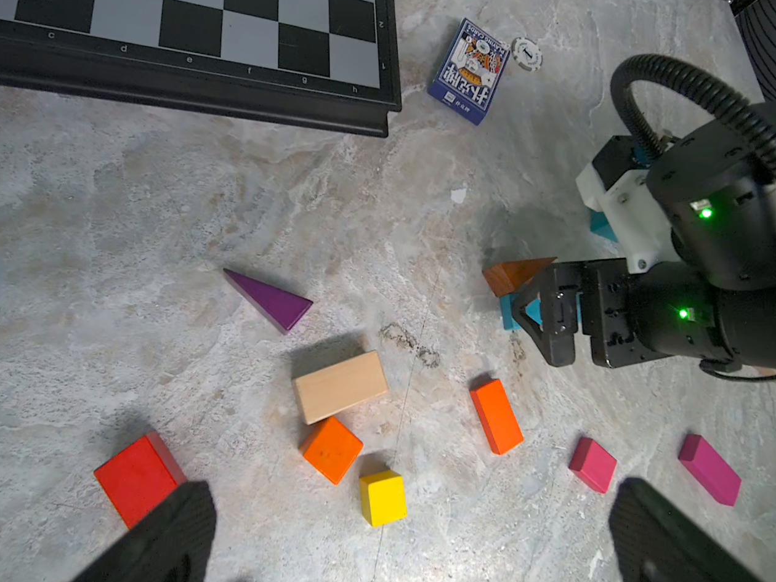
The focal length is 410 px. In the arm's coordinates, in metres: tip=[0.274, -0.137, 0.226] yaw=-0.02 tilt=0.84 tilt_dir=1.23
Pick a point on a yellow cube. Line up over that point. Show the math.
Yellow cube: at (384, 496)
Going straight down, the gripper lands at: (310, 438)
Offset right in the picture ≈ 0.051 m
Offset up in the picture ≈ -0.035 m
Picture right, in the arm's axes = (cos(yaw), sin(yaw)) = (cos(-0.02), sin(-0.02)) = (1.000, -0.020)
Picture up, in the arm's axes = (-sin(yaw), cos(yaw)) = (0.020, 1.000)
Move = offset right * picture right + offset up * picture up = 0.051 * (1.000, -0.020) + (-0.035) * (0.020, 1.000) = (0.050, -0.036) m
Target = tip + move = (0.274, -0.137) + (0.050, -0.036) = (0.324, -0.173) m
Distance to move = sqrt(0.050^2 + (-0.036)^2) = 0.062 m
Already lined up (within 0.02 m)? 0.062 >= 0.02, so no
